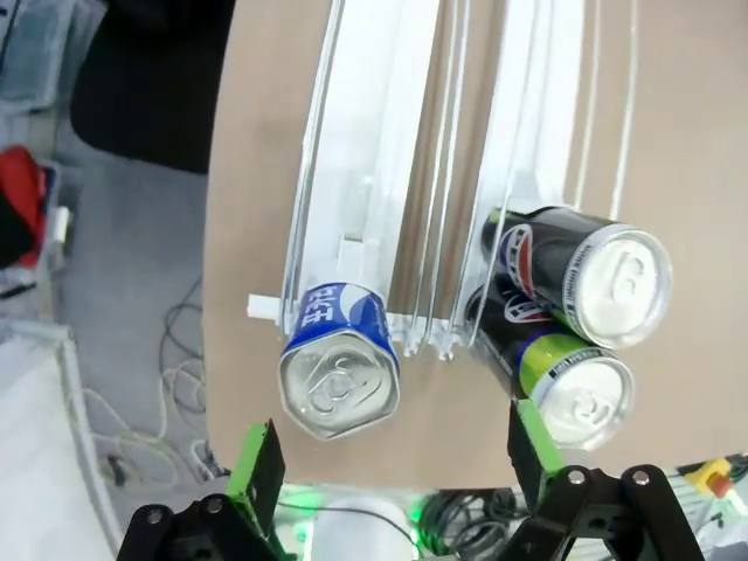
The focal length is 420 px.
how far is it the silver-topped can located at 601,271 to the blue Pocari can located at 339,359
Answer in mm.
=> Best guess: 117mm.
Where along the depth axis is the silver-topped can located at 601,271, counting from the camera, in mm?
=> About 164mm.
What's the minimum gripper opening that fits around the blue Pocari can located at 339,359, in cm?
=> Close to 4.8cm.
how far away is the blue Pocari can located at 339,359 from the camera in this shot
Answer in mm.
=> Looks like 170mm.
